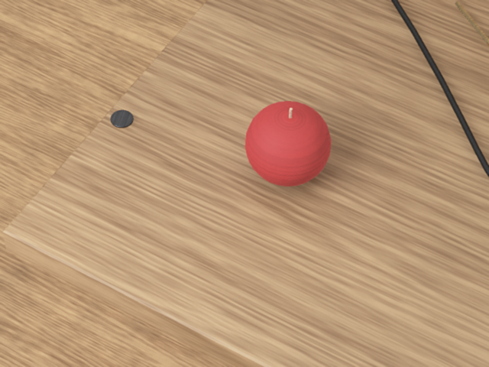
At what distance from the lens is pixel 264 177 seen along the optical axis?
106.8 centimetres

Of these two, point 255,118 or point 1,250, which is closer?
point 255,118

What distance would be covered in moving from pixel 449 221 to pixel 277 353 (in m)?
0.201

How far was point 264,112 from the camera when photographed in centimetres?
106.3

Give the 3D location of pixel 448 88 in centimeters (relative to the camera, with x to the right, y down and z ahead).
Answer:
(19.1, -8.9, 116.4)

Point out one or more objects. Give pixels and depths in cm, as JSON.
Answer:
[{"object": "coin", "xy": [121, 118], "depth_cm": 113.4}]

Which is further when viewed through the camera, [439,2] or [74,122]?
[74,122]

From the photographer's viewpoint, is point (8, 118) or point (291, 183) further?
point (8, 118)

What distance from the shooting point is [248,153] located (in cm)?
106.7

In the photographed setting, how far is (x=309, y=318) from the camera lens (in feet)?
3.308

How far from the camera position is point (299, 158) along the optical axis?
1045 millimetres

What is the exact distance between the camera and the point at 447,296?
40.36 inches

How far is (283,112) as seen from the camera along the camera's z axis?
1055 mm

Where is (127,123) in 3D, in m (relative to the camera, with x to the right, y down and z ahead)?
(-0.106, -0.054, 1.131)

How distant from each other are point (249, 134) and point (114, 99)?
993 mm

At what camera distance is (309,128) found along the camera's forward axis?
105.0 centimetres

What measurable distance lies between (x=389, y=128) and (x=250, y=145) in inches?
5.90
